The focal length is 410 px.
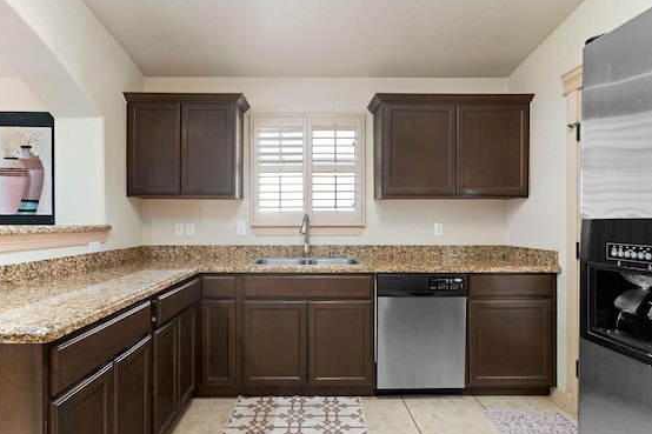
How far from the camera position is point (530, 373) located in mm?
2919

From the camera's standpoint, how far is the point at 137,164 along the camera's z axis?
3132mm

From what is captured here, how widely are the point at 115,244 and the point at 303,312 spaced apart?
144 cm

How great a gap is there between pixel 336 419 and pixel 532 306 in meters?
1.55

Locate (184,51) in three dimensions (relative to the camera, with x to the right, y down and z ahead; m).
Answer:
(-1.05, -1.23, 3.04)

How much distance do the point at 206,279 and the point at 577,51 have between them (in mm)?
2828

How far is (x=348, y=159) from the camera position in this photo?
3588 mm

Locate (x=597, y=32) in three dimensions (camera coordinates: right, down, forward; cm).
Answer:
(154, -105, 242)

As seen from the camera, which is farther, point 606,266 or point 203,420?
point 203,420

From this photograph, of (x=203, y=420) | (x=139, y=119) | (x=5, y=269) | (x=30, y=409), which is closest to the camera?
(x=30, y=409)

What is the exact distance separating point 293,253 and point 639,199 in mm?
2630

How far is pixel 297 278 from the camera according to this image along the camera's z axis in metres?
2.87

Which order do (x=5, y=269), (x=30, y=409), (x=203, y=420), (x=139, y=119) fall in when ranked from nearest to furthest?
(x=30, y=409), (x=5, y=269), (x=203, y=420), (x=139, y=119)

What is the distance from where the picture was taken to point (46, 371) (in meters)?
1.20

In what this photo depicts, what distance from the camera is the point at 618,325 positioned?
1.34 meters

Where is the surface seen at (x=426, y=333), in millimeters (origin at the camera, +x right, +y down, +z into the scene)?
(692, 805, 2877)

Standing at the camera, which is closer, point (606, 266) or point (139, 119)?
point (606, 266)

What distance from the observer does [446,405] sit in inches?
110

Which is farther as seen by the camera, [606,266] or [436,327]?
[436,327]

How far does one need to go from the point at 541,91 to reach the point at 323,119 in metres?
1.68

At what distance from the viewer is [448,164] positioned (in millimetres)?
3256

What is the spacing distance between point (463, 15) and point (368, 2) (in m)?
0.63

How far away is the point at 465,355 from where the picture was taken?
290 centimetres
